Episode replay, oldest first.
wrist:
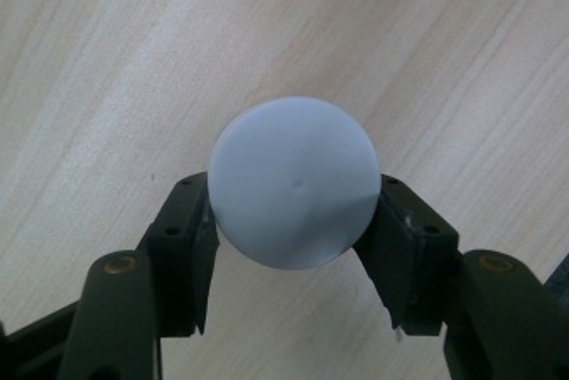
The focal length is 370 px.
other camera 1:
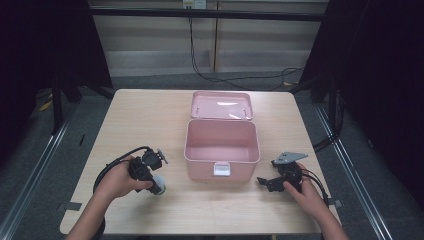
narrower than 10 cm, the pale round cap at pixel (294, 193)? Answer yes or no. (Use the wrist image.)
yes
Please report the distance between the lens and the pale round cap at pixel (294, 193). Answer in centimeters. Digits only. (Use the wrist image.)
8.4
